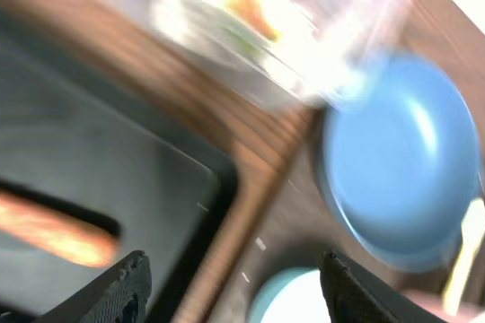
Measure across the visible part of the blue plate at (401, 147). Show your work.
Physical size ~ 16.1 cm
Opposite edges: (357, 107), (460, 223)
Size in the image = sqrt((460 - 357)**2 + (223 - 107)**2) = 155 px
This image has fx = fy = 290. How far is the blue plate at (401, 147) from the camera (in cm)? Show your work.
Depth = focal length * physical size / size in the image = 290 * 16.1 / 155 = 30.1 cm
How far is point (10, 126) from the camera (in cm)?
20.6
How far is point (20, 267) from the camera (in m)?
0.203
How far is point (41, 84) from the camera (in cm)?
21.4
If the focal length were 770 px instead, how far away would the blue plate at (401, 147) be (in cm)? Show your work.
Depth = focal length * physical size / size in the image = 770 * 16.1 / 155 = 80.0 cm
